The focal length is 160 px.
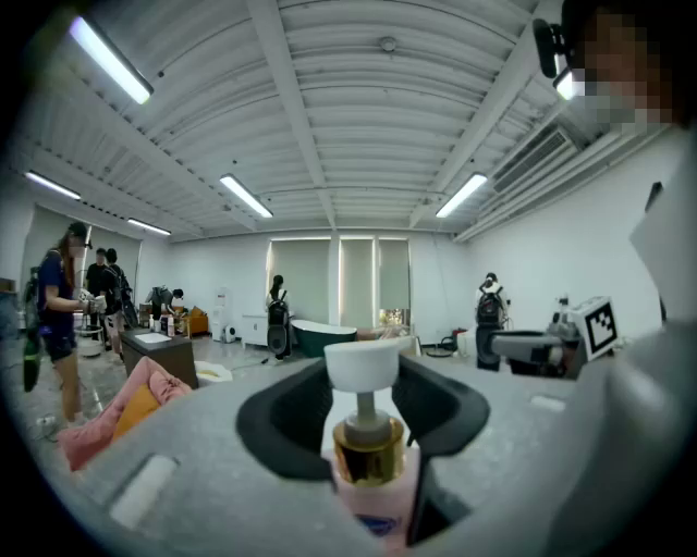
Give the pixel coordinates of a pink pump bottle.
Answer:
[374,503]

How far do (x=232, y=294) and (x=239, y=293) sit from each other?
0.686ft

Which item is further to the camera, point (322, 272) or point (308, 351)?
point (322, 272)

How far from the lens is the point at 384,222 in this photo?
3.612 meters

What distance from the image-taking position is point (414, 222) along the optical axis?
3299mm

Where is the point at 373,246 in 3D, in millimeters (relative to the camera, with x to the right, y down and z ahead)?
(392, -653, 3896)

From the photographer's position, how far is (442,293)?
3682mm

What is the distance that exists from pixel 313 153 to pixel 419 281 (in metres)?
3.291

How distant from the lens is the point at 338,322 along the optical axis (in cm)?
365.9

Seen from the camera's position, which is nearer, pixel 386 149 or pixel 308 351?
pixel 386 149

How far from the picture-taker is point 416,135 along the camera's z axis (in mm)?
1465

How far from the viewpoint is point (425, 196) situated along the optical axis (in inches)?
106.00

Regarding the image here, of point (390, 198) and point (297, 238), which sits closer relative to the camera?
point (390, 198)

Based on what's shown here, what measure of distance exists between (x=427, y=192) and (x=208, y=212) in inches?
169.42

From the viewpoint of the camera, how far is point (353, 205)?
3.080 metres

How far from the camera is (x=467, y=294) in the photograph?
12.001 ft

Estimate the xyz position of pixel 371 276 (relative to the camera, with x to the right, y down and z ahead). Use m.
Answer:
(0.357, 0.076, 3.825)

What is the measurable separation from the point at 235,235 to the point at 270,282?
67.06 inches
